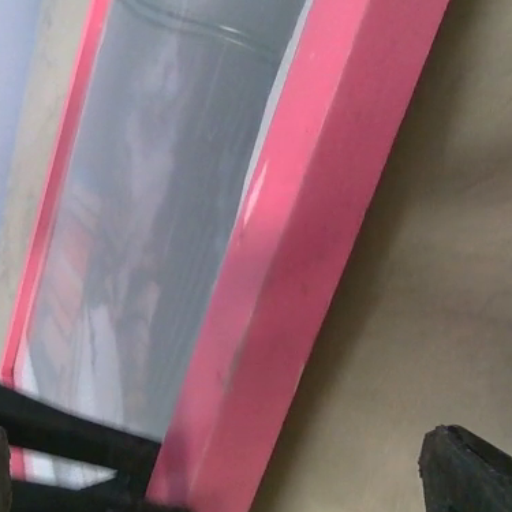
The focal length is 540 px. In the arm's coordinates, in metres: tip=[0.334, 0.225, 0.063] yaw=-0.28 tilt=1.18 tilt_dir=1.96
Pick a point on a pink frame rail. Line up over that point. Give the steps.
Pink frame rail: pixel (377, 10)
Going straight down, the gripper lands at: (406, 459)
Offset right in the picture ≈ 0.034 m (measured parallel to the ground, though from here the point appears left of the landing spot)
Offset up in the picture ≈ 0.085 m
Picture right, in the arm's axes = (cos(yaw), sin(yaw)) = (cos(-0.28), sin(-0.28)) = (0.961, -0.276)
Picture up, in the arm's axes = (-sin(yaw), cos(yaw)) = (0.276, 0.961)
Move = offset right × picture right + offset up × picture up = 0.034 × (0.961, -0.276) + 0.085 × (0.276, 0.961) = (0.056, 0.072) m
New position = tip + move = (0.334, 0.225) + (0.056, 0.072) = (0.390, 0.297) m
Length of the move = √(0.056² + 0.072²) = 0.091 m
Lined up already (within 0.02 m)? 0.091 ≥ 0.02, so no
